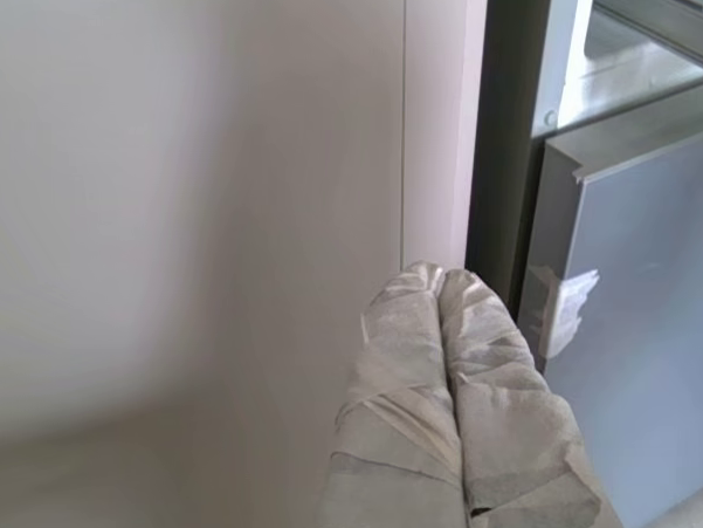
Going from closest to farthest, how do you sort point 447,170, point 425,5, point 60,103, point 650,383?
point 60,103 < point 425,5 < point 447,170 < point 650,383

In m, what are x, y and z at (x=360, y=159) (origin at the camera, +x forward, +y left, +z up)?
(0.566, -0.005, 0.075)

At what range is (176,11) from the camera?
0.436 m

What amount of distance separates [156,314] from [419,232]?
0.732 ft

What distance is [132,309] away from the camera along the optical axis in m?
0.537

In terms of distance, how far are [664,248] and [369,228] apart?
276 millimetres

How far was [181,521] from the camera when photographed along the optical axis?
27.67 inches

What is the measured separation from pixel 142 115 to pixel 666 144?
0.392 metres

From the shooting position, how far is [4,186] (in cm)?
44.3

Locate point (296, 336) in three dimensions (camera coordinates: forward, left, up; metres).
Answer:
(0.637, 0.048, -0.060)

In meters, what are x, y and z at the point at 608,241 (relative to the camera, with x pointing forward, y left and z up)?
(0.632, -0.208, 0.018)

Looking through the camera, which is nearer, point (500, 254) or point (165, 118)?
point (165, 118)

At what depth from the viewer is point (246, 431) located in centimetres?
67.4

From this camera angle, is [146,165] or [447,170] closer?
[146,165]

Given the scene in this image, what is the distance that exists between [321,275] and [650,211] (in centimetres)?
27.7

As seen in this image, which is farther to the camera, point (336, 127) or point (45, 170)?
point (336, 127)

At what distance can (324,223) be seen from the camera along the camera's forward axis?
22.91 inches

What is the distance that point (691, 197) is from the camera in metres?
0.658

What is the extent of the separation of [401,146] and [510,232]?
0.148m

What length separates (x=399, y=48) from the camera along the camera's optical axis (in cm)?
52.7

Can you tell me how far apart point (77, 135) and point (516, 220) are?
1.191 ft

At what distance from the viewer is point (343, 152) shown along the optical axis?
1.812ft

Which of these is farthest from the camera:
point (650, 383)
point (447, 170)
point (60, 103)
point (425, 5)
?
point (650, 383)
